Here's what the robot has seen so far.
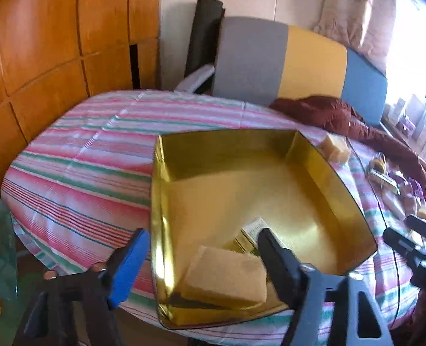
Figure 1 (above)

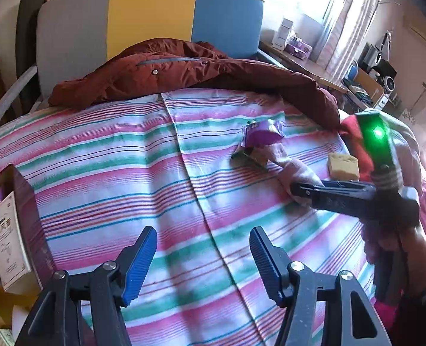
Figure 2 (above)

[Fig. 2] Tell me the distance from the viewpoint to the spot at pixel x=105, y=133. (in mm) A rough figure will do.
241 millimeters.
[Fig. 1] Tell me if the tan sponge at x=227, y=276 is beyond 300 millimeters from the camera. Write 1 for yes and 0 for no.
0
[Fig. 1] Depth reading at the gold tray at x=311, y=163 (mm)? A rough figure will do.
310 millimeters.
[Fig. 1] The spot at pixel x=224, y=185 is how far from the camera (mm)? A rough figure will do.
290 millimeters.
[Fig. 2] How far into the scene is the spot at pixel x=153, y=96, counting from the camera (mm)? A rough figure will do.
314 millimeters.
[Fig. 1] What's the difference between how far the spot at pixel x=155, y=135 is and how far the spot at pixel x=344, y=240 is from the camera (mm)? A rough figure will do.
152 millimeters.
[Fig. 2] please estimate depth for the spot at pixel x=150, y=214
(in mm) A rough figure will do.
196 millimeters.
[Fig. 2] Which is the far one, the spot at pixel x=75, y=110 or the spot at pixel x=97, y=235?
The spot at pixel x=75, y=110.
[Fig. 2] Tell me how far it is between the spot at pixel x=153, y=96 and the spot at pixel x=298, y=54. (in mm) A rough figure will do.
1183 millimeters.
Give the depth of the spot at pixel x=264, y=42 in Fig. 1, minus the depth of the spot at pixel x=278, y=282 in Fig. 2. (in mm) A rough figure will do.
731 millimeters.
